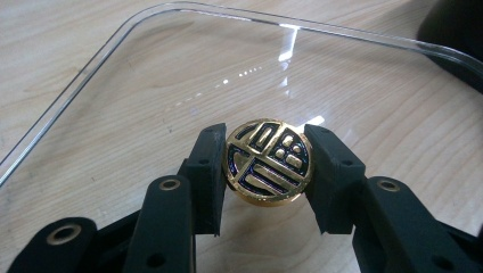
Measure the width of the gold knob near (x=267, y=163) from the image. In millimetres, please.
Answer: 31 millimetres.
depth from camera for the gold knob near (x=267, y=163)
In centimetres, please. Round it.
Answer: 9 centimetres.
